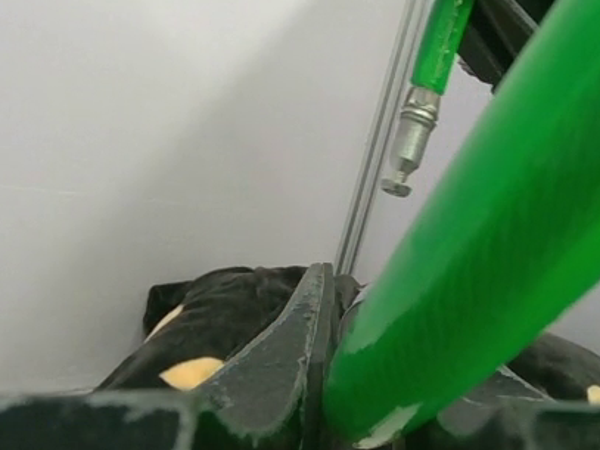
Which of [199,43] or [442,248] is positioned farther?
[199,43]

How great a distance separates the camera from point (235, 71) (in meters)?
0.874

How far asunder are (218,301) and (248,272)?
0.400 feet

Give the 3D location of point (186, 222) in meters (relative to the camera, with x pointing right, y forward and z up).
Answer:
(-0.151, 0.893, 0.005)

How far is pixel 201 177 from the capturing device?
2.909 ft

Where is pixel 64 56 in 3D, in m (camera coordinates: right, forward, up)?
(-0.252, 0.712, 0.182)

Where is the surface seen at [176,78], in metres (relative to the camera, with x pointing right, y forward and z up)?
(-0.153, 0.815, 0.184)

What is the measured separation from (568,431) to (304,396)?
0.164 feet

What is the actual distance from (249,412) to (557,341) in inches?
28.87

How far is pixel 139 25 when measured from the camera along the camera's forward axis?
0.761 metres

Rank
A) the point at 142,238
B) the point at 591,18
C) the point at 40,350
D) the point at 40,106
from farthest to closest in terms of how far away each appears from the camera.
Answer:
1. the point at 142,238
2. the point at 40,350
3. the point at 40,106
4. the point at 591,18

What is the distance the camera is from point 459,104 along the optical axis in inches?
40.38

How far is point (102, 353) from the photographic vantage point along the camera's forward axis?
0.858 m

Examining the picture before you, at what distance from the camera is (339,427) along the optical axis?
8.7 centimetres

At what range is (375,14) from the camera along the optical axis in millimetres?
1029

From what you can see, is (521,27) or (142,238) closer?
(521,27)

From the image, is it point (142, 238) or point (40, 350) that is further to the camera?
point (142, 238)

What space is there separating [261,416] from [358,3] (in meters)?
1.005

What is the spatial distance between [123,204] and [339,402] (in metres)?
0.768

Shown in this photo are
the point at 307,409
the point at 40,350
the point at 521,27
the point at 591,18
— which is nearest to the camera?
the point at 591,18

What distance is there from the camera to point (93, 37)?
72.7 centimetres

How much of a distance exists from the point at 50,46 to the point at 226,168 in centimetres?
28.9

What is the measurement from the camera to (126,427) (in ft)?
0.118
